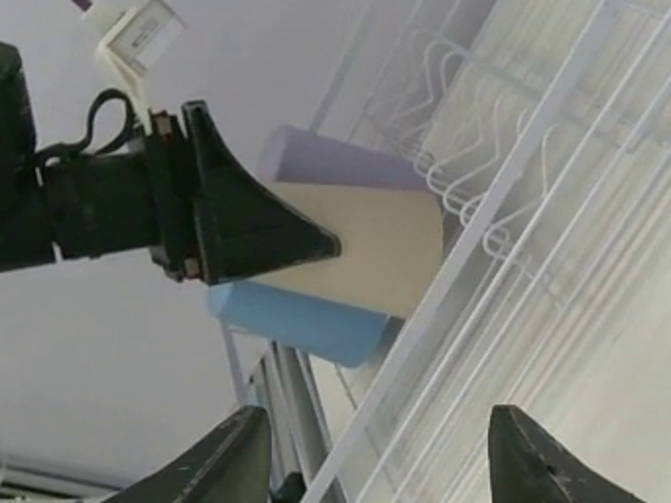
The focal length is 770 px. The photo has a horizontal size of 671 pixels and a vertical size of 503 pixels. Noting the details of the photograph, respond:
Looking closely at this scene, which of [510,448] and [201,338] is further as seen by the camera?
[201,338]

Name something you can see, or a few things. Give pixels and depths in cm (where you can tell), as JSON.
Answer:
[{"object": "dish rack", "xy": [528, 114]}, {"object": "beige cup", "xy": [380, 246], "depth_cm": 49.3}]

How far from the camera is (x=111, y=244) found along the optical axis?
1.459ft

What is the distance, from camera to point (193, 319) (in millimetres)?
866

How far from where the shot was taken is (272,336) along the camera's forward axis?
612mm

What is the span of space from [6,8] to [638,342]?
573mm

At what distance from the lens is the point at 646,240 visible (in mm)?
430

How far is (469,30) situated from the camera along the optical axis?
2.427 ft

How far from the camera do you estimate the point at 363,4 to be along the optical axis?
725 millimetres

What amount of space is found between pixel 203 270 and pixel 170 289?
0.413 meters

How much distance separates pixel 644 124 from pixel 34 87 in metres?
0.523

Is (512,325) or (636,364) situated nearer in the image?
(636,364)

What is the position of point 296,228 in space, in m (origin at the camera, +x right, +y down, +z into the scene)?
(-0.022, -0.013, 0.460)

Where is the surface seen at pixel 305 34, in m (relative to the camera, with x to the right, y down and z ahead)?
(-0.026, -0.198, 0.730)

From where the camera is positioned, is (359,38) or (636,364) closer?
(636,364)

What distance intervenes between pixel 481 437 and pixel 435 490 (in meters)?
0.057

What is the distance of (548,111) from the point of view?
369 millimetres

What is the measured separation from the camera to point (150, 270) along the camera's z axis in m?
0.824
